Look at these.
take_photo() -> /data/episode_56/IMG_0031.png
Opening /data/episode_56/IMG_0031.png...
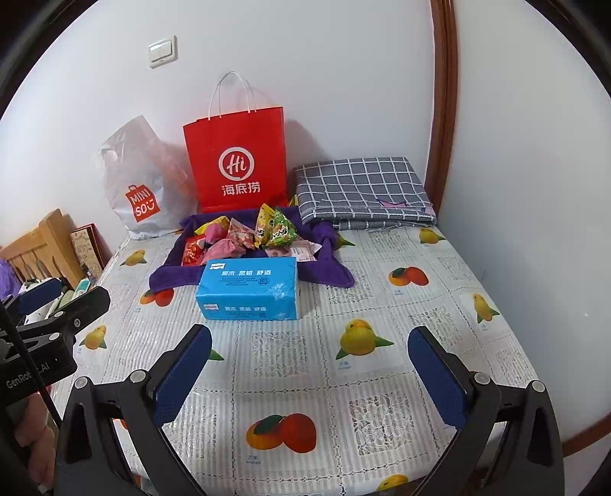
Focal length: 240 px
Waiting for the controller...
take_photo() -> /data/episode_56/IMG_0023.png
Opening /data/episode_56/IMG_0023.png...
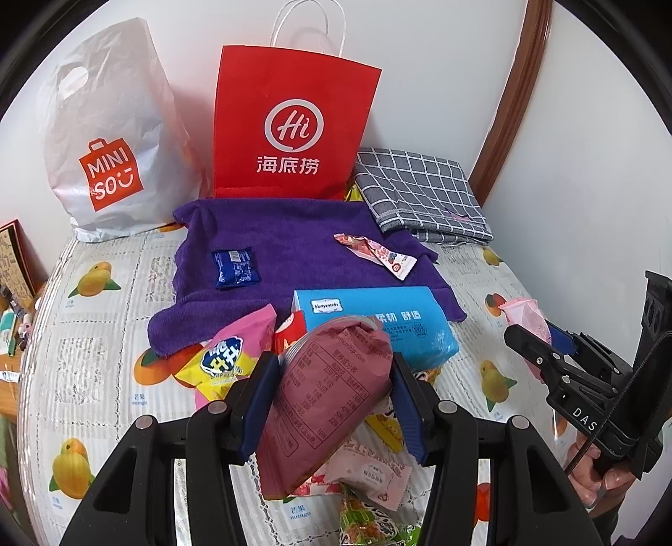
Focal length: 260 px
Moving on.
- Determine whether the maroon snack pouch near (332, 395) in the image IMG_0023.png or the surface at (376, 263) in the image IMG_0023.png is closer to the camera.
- The maroon snack pouch near (332, 395) in the image IMG_0023.png is the nearer one.
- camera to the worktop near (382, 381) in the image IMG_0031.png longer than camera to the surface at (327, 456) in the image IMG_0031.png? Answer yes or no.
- Yes.
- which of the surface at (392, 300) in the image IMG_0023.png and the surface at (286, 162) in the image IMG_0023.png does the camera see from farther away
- The surface at (286, 162) in the image IMG_0023.png is deeper.
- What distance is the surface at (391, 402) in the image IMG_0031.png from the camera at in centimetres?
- Looks like 24.6 cm.
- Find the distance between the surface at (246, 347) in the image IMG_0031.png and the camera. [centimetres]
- It's roughly 31.8 cm from the lens.
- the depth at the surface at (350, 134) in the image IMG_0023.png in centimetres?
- I'd say 34.3 cm.
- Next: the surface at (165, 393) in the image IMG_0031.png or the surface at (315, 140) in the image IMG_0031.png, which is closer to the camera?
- That's the surface at (165, 393) in the image IMG_0031.png.
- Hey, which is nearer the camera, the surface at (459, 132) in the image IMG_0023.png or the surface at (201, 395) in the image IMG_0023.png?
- The surface at (201, 395) in the image IMG_0023.png, I think.
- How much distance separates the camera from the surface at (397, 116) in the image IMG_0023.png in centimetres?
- Around 45.8 cm.
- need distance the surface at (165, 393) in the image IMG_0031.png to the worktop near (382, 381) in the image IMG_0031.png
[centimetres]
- Straight line: 27.9 cm.
